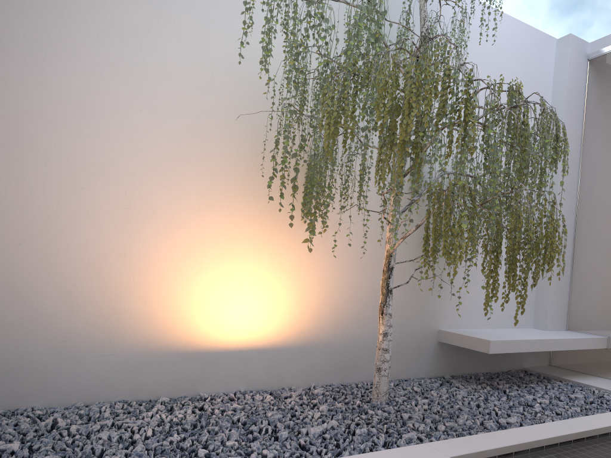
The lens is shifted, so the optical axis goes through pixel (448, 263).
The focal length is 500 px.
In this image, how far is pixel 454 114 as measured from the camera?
2521mm

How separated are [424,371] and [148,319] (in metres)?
2.13

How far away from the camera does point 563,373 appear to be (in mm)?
4824

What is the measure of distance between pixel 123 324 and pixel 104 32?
172cm

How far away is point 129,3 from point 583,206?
399 centimetres

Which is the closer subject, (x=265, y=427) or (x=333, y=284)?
(x=265, y=427)

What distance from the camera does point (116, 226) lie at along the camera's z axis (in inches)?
117

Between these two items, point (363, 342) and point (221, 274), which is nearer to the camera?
point (221, 274)

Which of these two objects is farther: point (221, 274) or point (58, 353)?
point (221, 274)

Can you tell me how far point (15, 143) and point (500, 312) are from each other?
3.72m

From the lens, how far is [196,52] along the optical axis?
320cm

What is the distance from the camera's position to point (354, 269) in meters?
3.89

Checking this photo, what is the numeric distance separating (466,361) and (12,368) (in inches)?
125

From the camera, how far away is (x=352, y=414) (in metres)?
3.09

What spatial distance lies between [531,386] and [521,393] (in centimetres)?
32

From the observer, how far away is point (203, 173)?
3245 millimetres

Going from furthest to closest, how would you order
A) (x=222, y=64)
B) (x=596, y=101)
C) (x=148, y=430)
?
1. (x=596, y=101)
2. (x=222, y=64)
3. (x=148, y=430)

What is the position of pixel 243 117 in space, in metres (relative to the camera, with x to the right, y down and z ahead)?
(-1.39, -0.98, 3.38)

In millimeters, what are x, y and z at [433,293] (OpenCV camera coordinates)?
(-109, 266, 4330)

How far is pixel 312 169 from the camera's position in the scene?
2.99 metres

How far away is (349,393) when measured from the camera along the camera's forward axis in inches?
142

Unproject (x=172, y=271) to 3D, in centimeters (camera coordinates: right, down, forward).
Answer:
(-172, 5, 316)

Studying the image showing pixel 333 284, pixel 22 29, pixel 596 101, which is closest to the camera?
pixel 22 29
